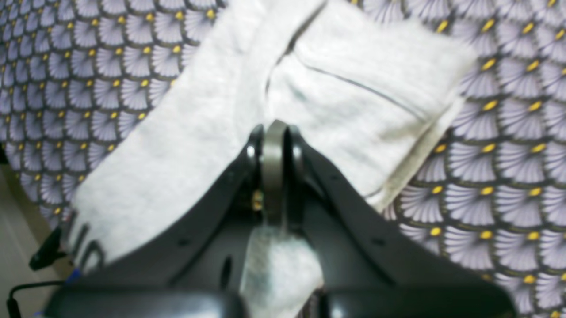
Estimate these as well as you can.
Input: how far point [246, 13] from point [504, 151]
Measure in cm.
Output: approx. 19.5 cm
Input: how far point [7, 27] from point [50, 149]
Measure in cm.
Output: approx. 14.1 cm
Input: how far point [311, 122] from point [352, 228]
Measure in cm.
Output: approx. 8.7 cm
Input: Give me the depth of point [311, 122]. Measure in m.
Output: approx. 0.140 m
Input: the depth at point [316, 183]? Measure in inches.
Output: approx. 3.4 in
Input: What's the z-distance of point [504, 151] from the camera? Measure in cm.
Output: approx. 15.0 cm
